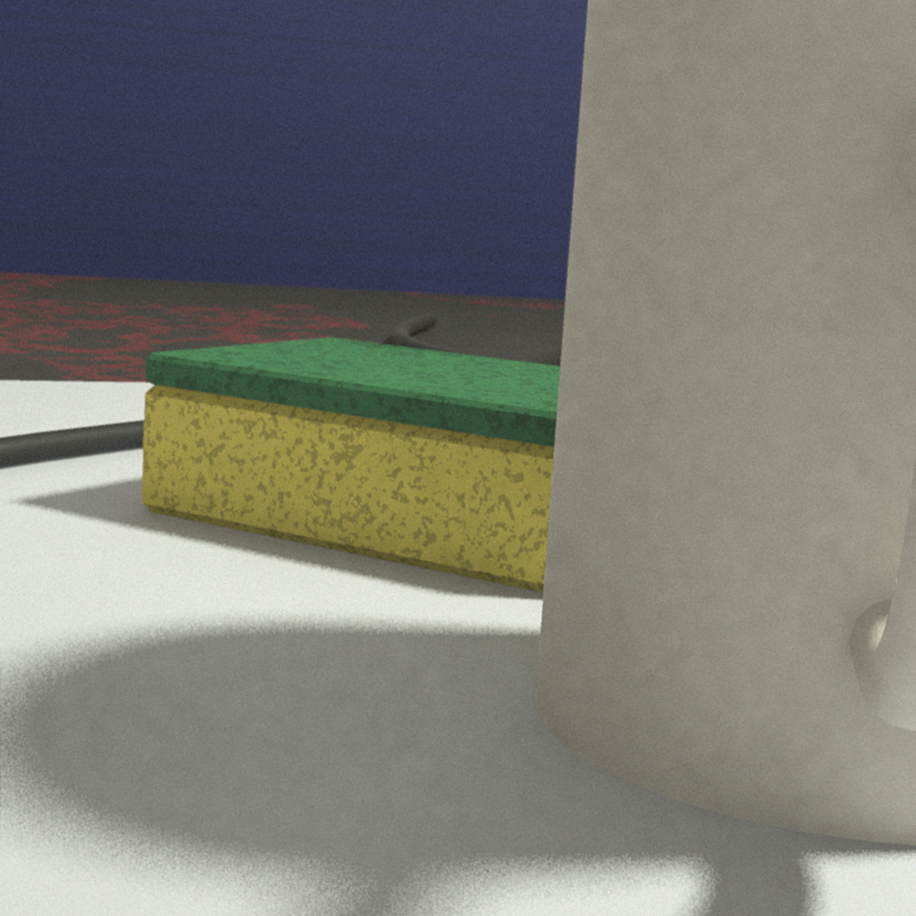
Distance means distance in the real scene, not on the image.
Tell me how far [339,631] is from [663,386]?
8.5cm

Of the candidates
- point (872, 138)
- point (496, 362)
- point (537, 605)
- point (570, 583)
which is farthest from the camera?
point (496, 362)

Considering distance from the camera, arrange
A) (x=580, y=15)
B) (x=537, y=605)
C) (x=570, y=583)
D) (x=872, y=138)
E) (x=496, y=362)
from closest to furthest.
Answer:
(x=872, y=138), (x=570, y=583), (x=537, y=605), (x=496, y=362), (x=580, y=15)

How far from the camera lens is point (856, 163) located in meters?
0.18

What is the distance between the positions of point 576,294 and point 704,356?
2.7cm

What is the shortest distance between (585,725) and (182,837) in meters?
0.06

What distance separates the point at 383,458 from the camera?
0.30 metres

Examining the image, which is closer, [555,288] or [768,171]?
[768,171]

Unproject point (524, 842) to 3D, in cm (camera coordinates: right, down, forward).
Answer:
(0.7, 4.2, 18.1)

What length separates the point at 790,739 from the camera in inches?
7.43

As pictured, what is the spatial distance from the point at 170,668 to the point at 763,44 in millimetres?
117

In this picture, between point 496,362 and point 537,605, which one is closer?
point 537,605

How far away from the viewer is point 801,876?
6.98 inches

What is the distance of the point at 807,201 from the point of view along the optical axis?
18.0 centimetres

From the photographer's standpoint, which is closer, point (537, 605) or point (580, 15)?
point (537, 605)

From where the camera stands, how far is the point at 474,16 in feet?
3.21

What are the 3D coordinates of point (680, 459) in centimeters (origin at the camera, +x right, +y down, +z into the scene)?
(2.6, 0.0, 19.2)

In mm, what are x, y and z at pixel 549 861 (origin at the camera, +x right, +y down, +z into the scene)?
(10, 43, 177)

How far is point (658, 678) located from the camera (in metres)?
0.20

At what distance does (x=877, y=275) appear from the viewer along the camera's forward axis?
7.03 inches

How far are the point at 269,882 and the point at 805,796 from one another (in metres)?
0.06

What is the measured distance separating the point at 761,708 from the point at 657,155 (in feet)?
0.21

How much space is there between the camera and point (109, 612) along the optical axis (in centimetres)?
26.1
